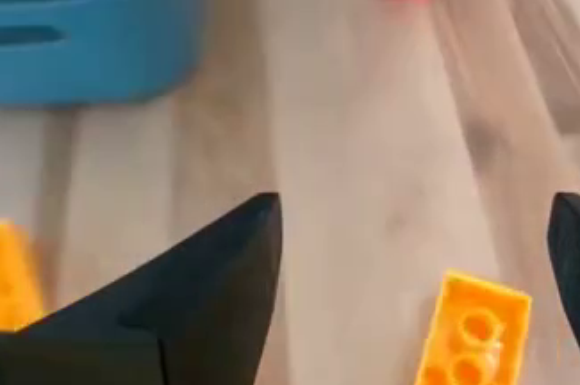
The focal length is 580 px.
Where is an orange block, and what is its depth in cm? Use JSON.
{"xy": [464, 350], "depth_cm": 19.3}
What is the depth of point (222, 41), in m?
0.30
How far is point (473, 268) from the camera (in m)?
0.23
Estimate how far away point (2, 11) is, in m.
0.21
